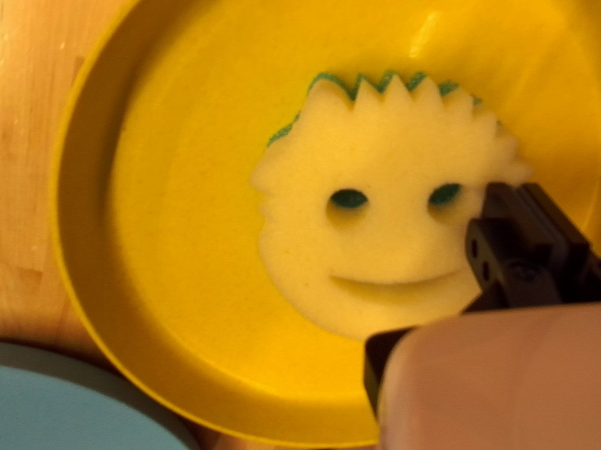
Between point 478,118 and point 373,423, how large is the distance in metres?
0.186

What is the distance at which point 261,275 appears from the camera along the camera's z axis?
0.212 meters

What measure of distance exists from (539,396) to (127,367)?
18.4 cm

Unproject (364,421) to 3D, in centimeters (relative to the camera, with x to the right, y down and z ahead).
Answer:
(3.7, 11.3, 25.1)

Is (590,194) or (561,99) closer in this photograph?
(561,99)

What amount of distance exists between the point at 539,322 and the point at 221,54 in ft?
0.452

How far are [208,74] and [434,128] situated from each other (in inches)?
3.33

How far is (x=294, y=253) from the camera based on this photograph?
160mm

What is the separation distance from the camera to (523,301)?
9.8 centimetres

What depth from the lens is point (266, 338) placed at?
23.1cm

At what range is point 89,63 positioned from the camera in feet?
0.462

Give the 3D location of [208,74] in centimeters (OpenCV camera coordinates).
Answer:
(-3.4, -5.6, 16.6)

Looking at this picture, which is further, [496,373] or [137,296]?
[137,296]

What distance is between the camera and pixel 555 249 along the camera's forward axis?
0.112 m

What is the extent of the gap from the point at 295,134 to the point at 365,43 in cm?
5.1

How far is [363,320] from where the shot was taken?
171 millimetres

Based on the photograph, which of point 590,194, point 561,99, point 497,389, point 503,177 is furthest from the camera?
point 590,194

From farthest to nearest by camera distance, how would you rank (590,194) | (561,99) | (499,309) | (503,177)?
(590,194)
(561,99)
(503,177)
(499,309)

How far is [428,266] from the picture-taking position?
0.161 meters

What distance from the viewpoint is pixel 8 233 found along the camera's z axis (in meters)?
0.195

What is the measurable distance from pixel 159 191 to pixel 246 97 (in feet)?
0.175

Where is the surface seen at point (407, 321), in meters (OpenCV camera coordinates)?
(0.042, 0.038, 0.171)

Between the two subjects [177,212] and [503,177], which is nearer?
[503,177]
